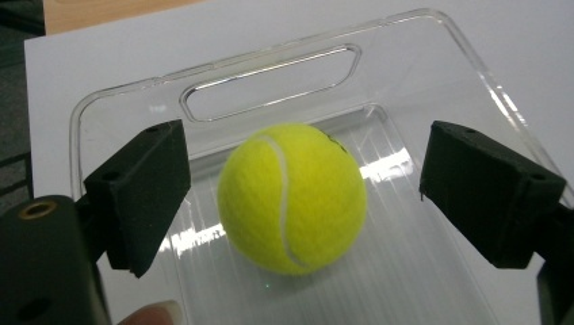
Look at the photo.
Question: how about pixel (178, 207), is it farther than 17 centimeters from the camera
A. Yes
B. No
Answer: B. No

Question: how about pixel (397, 155), is it farther than 32 centimeters from the camera
A. Yes
B. No
Answer: B. No

Question: how about pixel (198, 241), is it farther than 6.5 centimeters from the camera
A. No
B. Yes
Answer: B. Yes

Question: how about pixel (330, 241), is it farther than 20 centimeters from the camera
A. Yes
B. No
Answer: B. No

Question: how about pixel (362, 79), is it farther than 10 centimeters from the camera
A. No
B. Yes
Answer: B. Yes

Question: how about pixel (186, 217), is it farther than 7 centimeters from the camera
A. No
B. Yes
Answer: B. Yes

Question: Distance between pixel (178, 207) and pixel (94, 199) please
A. 5 centimeters
B. 3 centimeters
Answer: B. 3 centimeters

Question: the depth at pixel (94, 199)?
A. 10 centimeters
B. 7 centimeters
Answer: B. 7 centimeters

